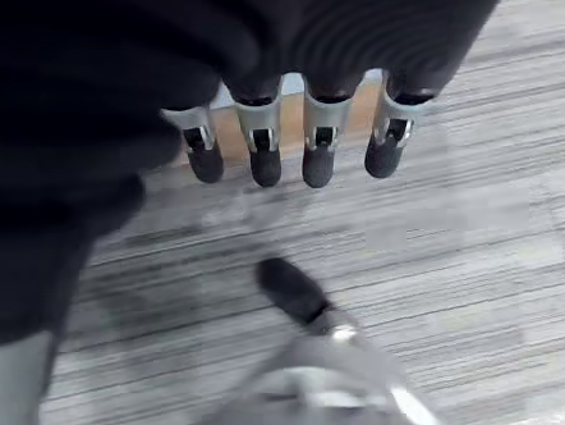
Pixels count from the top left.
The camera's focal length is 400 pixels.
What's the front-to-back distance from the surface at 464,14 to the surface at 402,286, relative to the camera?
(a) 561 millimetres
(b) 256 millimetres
a

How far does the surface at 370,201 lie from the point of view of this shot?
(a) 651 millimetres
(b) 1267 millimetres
a

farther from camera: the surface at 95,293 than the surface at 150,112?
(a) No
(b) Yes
b

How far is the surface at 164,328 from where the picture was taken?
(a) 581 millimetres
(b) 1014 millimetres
a

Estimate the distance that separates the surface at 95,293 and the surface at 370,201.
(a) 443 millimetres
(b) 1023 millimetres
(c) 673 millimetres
a

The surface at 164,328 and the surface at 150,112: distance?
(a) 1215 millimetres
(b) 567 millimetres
b

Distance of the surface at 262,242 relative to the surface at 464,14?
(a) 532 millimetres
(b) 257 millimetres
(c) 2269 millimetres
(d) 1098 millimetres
a

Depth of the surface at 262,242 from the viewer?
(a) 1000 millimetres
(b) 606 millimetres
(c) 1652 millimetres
b

